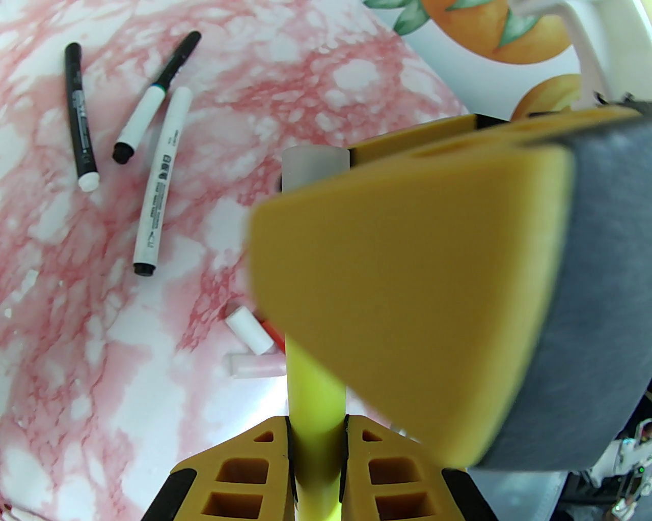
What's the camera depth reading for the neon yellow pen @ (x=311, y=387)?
76 millimetres
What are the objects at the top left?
Marker pens
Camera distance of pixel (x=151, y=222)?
191 millimetres
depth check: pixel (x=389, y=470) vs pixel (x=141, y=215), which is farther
pixel (x=141, y=215)
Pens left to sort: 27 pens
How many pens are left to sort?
There are 27 pens left to sort.
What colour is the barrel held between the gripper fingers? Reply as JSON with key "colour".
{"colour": "yellow"}
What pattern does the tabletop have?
It has a marbled pattern with veins and blotches.
